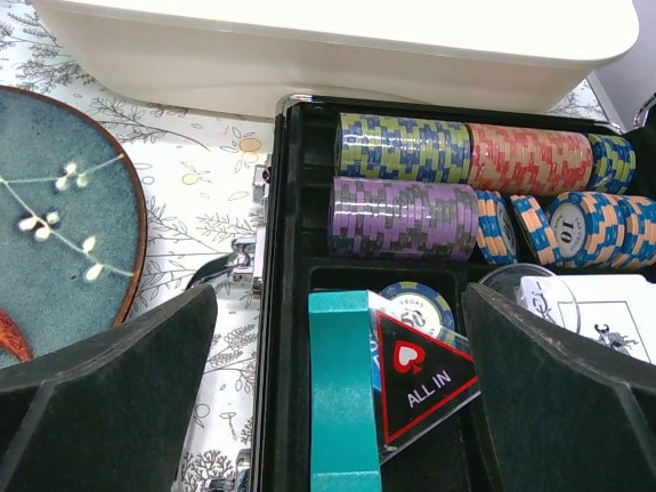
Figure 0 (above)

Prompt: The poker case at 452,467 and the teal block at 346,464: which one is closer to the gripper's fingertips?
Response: teal block

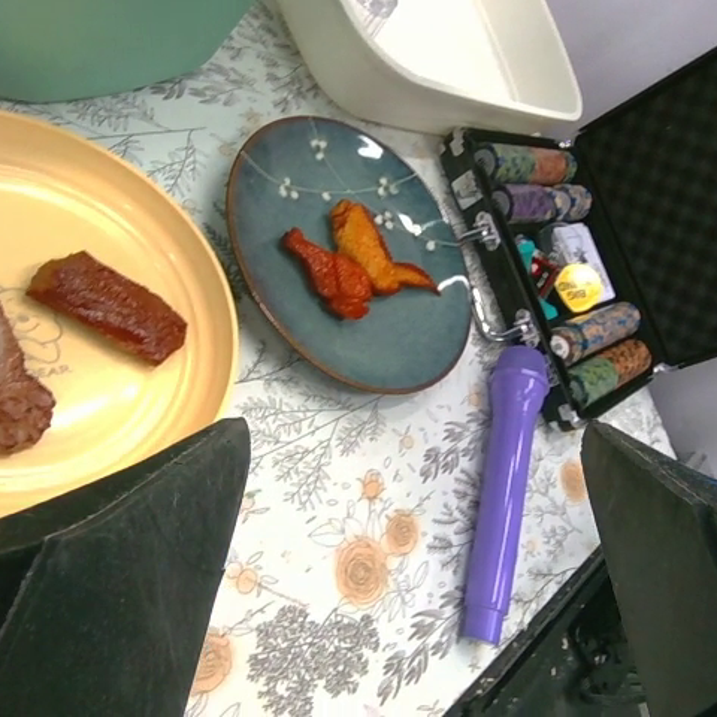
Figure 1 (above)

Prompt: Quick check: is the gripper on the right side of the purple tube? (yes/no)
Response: No.

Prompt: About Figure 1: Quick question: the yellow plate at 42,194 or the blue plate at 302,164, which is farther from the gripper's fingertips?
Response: blue plate

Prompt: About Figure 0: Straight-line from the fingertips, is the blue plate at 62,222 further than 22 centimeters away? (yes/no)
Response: No.

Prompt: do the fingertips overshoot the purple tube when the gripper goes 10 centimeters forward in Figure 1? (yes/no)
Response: No.

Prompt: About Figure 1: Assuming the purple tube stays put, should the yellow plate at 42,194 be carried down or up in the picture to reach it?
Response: down

